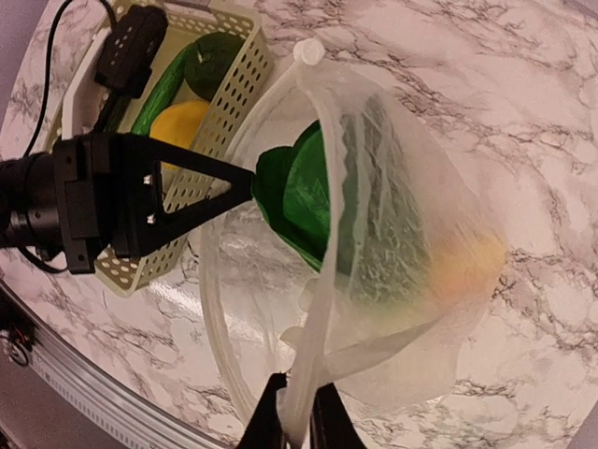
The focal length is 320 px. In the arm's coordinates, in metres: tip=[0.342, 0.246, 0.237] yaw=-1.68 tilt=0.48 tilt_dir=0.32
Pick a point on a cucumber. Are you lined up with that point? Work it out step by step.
Cucumber: at (163, 94)
Where the gripper would land: (341, 270)
Gap right in the image ≈ -0.192 m
Gap up in the image ≈ 0.194 m
Image right, in the arm's axes = (cos(yaw), sin(yaw)) = (cos(-1.68), sin(-1.68)) = (-0.109, -0.994)
Image up, in the arm's axes = (-sin(yaw), cos(yaw)) = (0.994, -0.109)
Move = gap right × image right + gap up × image up = -0.192 × (-0.109, -0.994) + 0.194 × (0.994, -0.109) = (0.214, 0.170) m
New position = tip + move = (0.342, 0.246) + (0.214, 0.170) = (0.556, 0.416) m
Distance to move = √(0.214² + 0.170²) = 0.273 m
Lined up (within 0.02 m)? 0.273 ≥ 0.02, so no
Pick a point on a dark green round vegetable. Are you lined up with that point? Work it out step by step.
Dark green round vegetable: at (208, 65)
Where the gripper would land: (341, 270)
Gap right in the image ≈ -0.116 m
Gap up in the image ≈ 0.199 m
Image right, in the arm's axes = (cos(yaw), sin(yaw)) = (cos(-1.68), sin(-1.68)) = (-0.109, -0.994)
Image up, in the arm's axes = (-sin(yaw), cos(yaw)) = (0.994, -0.109)
Move = gap right × image right + gap up × image up = -0.116 × (-0.109, -0.994) + 0.199 × (0.994, -0.109) = (0.210, 0.094) m
New position = tip + move = (0.342, 0.246) + (0.210, 0.094) = (0.552, 0.340) m
Distance to move = √(0.210² + 0.094²) = 0.230 m
Lined up (within 0.02 m)? 0.230 ≥ 0.02, so no
